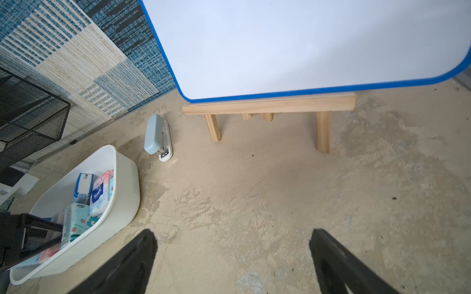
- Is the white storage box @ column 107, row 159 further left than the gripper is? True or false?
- True.
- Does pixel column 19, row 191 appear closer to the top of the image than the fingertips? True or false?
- True.
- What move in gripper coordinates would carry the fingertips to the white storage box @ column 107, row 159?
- Left: 278 mm, down: 101 mm and forward: 246 mm.
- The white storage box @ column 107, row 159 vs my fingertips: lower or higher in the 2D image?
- Higher.
